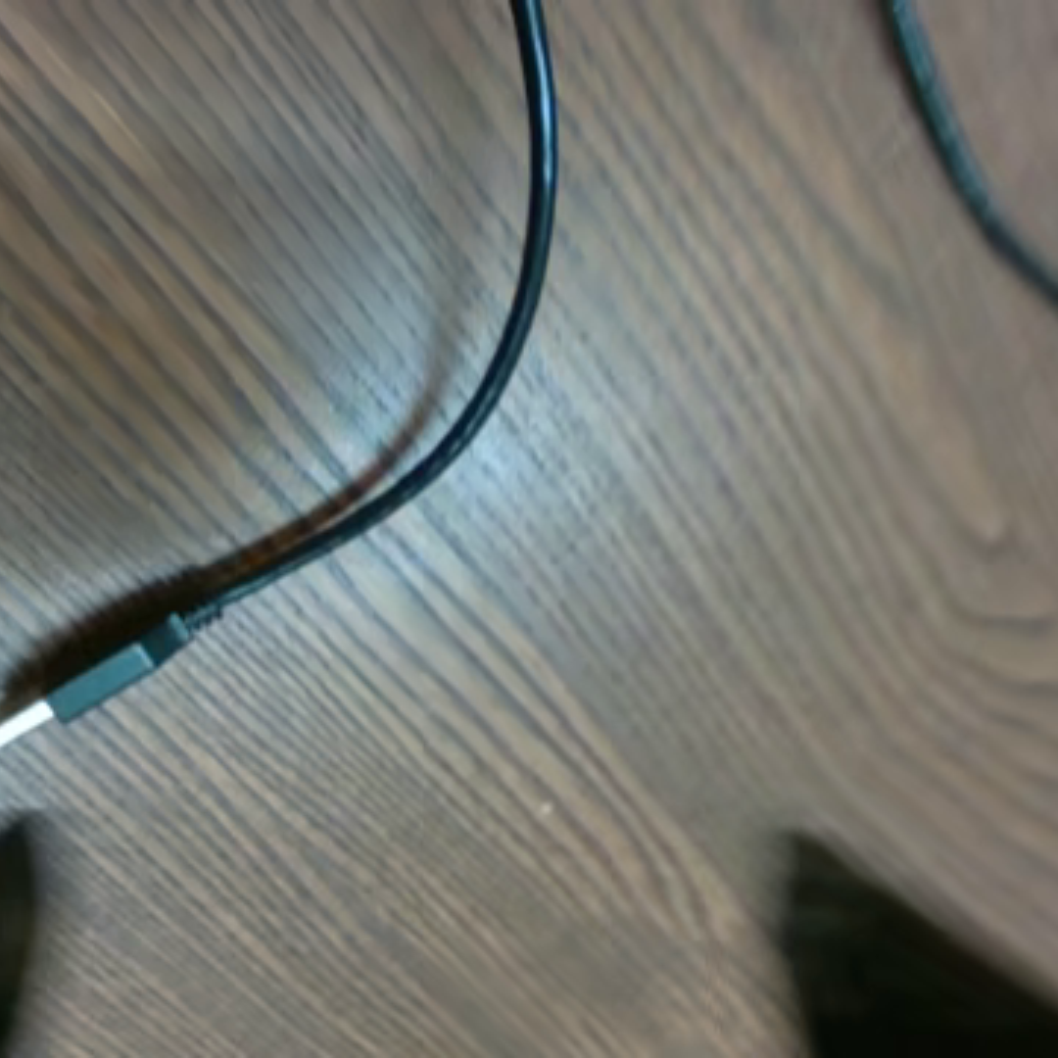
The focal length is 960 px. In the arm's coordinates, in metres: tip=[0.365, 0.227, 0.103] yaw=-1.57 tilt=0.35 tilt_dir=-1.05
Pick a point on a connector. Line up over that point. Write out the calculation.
Connector: pixel (139, 656)
Going straight down, the gripper lands at: (262, 553)
Gap right in the picture ≈ -0.025 m
Gap up in the picture ≈ -0.016 m
Picture right, in the arm's axes = (cos(yaw), sin(yaw)) = (cos(-1.57), sin(-1.57)) = (0.001, -1.000)
Picture up, in the arm's axes = (-sin(yaw), cos(yaw)) = (1.000, 0.001)
Move = gap right × picture right + gap up × picture up = -0.025 × (0.001, -1.000) + (-0.016) × (1.000, 0.001) = (-0.016, 0.025) m
Target = tip + move = (0.365, 0.227) + (-0.016, 0.025) = (0.349, 0.252) m
Distance to move = √((-0.016)² + 0.025²) = 0.030 m
Lined up to begin with (within 0.02 m)? 0.030 ≥ 0.02, so no
